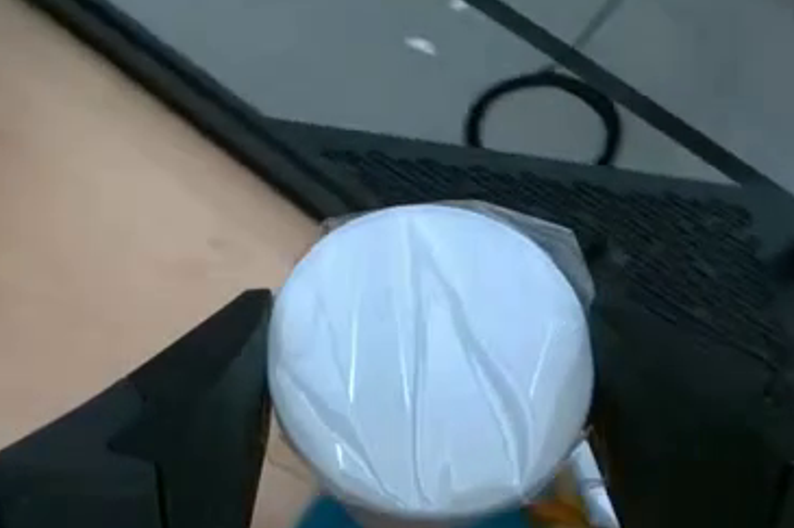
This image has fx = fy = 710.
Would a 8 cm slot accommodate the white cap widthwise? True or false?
true
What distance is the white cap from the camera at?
9 cm
